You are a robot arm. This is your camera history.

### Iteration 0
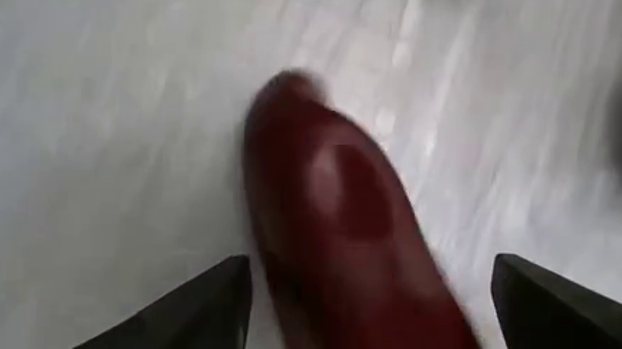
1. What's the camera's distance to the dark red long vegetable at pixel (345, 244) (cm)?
10.8 cm
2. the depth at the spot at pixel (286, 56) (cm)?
13.4 cm
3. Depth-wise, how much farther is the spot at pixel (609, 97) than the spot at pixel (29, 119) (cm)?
3.3 cm

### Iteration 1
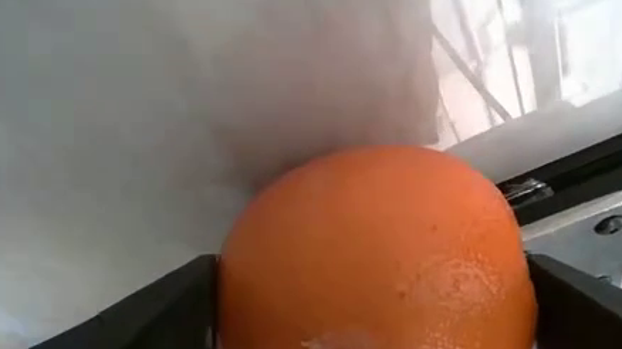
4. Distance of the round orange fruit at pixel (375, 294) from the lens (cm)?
8.1 cm
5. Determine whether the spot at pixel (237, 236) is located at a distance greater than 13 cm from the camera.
no
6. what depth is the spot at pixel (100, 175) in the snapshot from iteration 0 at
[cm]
12.1 cm

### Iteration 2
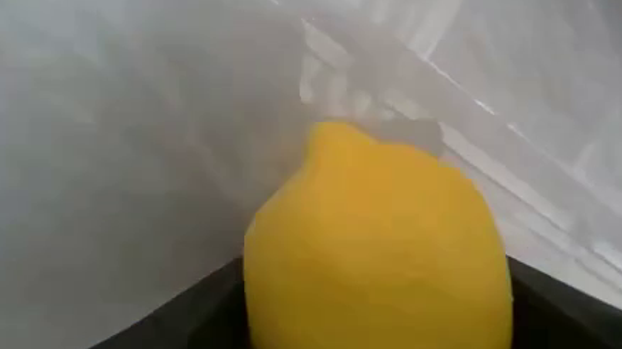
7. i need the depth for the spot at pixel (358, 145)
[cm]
9.0 cm
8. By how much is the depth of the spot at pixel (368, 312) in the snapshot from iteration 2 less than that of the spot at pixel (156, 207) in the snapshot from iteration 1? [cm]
5.3 cm
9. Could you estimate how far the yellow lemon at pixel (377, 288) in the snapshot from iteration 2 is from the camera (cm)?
7.5 cm
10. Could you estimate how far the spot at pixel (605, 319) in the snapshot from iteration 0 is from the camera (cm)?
6.9 cm
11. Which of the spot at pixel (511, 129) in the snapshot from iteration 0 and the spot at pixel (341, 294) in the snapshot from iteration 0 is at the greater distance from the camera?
the spot at pixel (511, 129) in the snapshot from iteration 0
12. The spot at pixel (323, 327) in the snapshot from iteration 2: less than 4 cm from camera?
no
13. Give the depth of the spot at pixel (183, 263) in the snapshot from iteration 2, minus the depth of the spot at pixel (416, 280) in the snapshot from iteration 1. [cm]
2.5 cm
